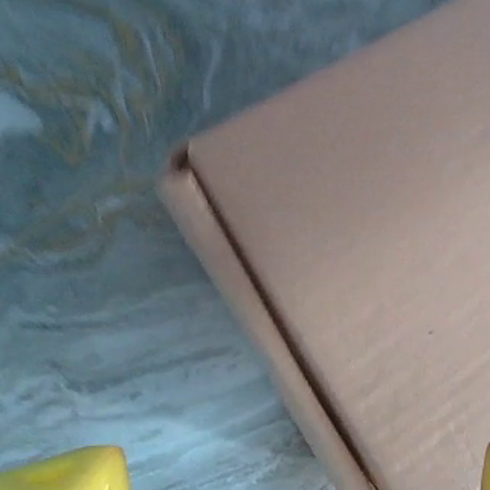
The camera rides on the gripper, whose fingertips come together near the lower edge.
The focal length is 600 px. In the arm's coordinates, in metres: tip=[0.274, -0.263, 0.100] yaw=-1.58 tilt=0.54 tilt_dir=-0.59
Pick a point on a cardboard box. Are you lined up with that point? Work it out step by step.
Cardboard box: pixel (486, 232)
Going straight down, the gripper lands at: (214, 374)
Offset right in the picture ≈ 0.057 m
Offset up in the picture ≈ 0.040 m
Picture right, in the arm's axes = (cos(yaw), sin(yaw)) = (cos(-1.58), sin(-1.58)) = (-0.009, -1.000)
Picture up, in the arm's axes = (-sin(yaw), cos(yaw)) = (1.000, -0.009)
Move = offset right × picture right + offset up × picture up = 0.057 × (-0.009, -1.000) + 0.040 × (1.000, -0.009) = (0.039, -0.057) m
Target = tip + move = (0.274, -0.263) + (0.039, -0.057) = (0.313, -0.320) m
Length of the move = √(0.039² + (-0.057)²) = 0.069 m
Lined up (within 0.02 m)? 0.069 ≥ 0.02, so no
